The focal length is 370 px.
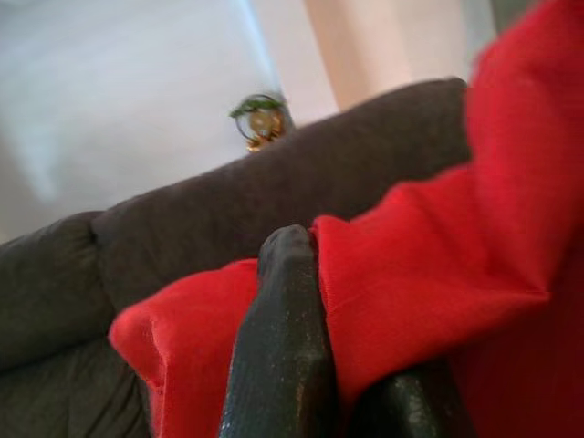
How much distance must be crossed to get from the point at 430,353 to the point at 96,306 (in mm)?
699

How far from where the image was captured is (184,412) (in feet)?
0.230

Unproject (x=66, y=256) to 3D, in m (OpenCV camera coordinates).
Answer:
(-0.390, 0.070, 0.632)

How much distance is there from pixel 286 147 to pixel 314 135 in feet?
0.150

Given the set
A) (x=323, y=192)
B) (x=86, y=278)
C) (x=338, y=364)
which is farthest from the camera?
(x=86, y=278)

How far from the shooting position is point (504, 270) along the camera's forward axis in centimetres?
6.4

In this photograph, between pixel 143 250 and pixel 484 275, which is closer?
pixel 484 275

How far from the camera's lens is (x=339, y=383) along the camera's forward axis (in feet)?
0.174

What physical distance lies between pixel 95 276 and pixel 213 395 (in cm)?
65.1

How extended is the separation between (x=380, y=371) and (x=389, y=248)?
0.022m

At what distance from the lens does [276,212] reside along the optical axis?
559mm

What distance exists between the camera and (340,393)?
0.053m

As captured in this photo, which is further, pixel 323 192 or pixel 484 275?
pixel 323 192

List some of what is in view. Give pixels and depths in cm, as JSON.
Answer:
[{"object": "red cloth", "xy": [438, 265], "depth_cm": 6.5}]

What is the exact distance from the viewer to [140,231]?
0.598 m

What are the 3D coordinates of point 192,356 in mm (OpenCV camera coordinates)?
(-20, 28, 74)

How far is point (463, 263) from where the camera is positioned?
0.065 metres

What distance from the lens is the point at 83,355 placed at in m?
0.660
